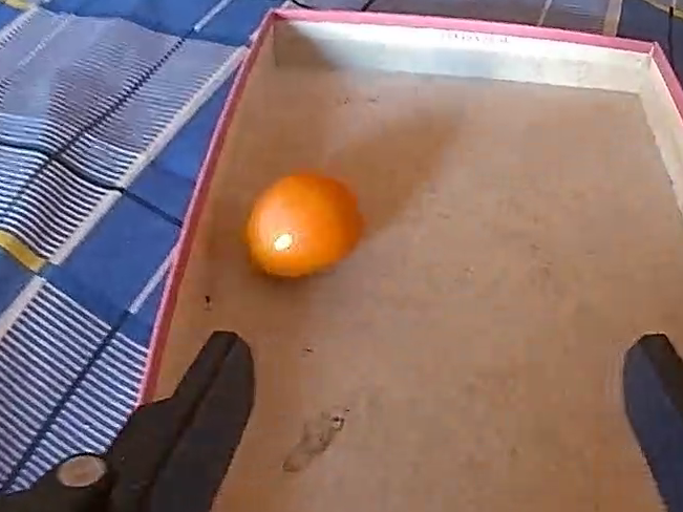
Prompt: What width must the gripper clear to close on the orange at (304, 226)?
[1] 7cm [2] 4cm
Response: [2]

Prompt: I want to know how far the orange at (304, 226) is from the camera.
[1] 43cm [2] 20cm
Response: [2]

